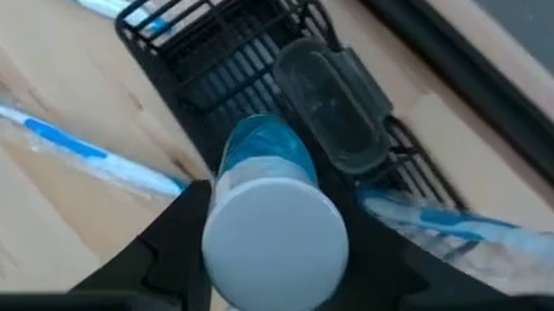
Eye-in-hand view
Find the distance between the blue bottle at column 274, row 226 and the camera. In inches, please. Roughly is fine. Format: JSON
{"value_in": 3}

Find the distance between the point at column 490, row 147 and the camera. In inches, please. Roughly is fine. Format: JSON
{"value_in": 11}

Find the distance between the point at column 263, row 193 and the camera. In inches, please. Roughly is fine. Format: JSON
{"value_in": 3}

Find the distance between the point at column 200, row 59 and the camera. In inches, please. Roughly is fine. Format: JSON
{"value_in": 11}

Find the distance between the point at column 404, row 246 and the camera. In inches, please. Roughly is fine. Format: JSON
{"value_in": 3}

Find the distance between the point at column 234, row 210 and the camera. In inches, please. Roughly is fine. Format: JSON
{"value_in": 3}

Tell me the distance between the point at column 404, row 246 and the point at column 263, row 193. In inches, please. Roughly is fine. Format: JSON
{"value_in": 1}

